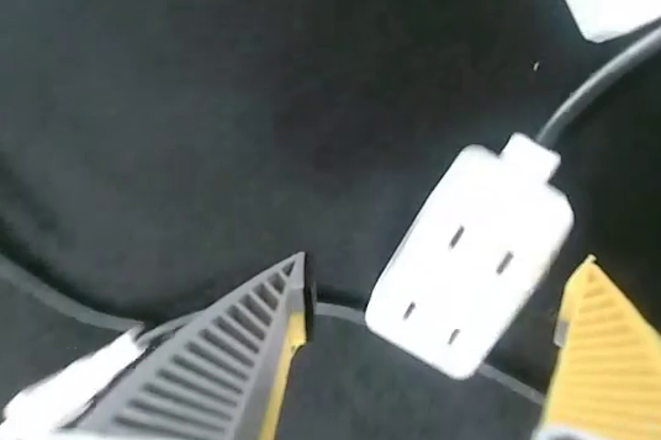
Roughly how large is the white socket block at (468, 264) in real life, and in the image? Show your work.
Real size: about 5.7 cm
Edge pixels: (413, 355), (541, 146)
Size in the image = sqrt((541 - 413)^2 + (355 - 146)^2) = 245 px
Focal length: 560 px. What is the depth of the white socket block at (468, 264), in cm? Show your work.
Depth = focal length * real size / size in the image = 560 * 5.7 / 245 = 13.0 cm
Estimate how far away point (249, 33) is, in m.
0.147
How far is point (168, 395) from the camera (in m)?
0.087
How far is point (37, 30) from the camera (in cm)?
15.7
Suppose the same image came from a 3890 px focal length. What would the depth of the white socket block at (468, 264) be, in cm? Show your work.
Depth = focal length * real size / size in the image = 3890 * 5.7 / 245 = 90.5 cm
